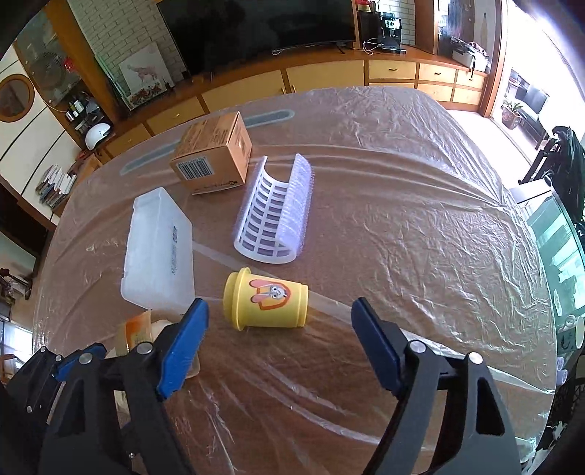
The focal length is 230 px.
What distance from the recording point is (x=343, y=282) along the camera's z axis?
13.4 cm

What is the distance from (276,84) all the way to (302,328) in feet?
4.996

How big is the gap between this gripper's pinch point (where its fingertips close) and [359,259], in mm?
57

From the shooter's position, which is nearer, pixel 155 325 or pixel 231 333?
pixel 155 325

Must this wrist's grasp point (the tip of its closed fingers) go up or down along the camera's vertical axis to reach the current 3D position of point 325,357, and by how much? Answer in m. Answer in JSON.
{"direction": "down", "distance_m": 0.028}

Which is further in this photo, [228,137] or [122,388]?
[228,137]

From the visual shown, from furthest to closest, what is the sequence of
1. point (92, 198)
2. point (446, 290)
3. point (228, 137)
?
point (92, 198) → point (228, 137) → point (446, 290)

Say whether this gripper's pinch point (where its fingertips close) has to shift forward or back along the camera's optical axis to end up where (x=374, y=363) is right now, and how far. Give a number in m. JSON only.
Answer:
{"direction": "back", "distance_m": 0.050}

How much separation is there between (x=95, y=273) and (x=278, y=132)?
10.08 inches

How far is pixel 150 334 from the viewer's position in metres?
0.098

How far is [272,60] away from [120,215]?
1519mm

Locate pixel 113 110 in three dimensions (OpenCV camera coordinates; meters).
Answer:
(-1.407, -1.135, 1.222)

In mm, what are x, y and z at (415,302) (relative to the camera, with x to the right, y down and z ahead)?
(82, 35, 118)

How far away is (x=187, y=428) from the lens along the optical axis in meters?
0.105

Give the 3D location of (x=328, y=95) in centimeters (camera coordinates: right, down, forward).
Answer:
(6.2, -19.7, 24.3)

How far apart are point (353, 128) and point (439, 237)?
13.9cm

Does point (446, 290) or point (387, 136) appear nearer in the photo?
point (446, 290)

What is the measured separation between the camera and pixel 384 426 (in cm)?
8.8

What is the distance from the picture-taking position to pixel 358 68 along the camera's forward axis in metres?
1.097

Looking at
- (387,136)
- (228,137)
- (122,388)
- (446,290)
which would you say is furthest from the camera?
(387,136)

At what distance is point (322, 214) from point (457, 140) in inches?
7.59

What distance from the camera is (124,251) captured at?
18.8cm

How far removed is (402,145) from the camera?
0.179m

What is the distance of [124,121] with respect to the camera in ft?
4.164

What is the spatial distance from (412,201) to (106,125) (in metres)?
2.108

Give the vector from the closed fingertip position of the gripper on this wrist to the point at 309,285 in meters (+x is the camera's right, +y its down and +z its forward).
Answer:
(0.016, -0.012, 0.009)

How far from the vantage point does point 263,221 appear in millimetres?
154
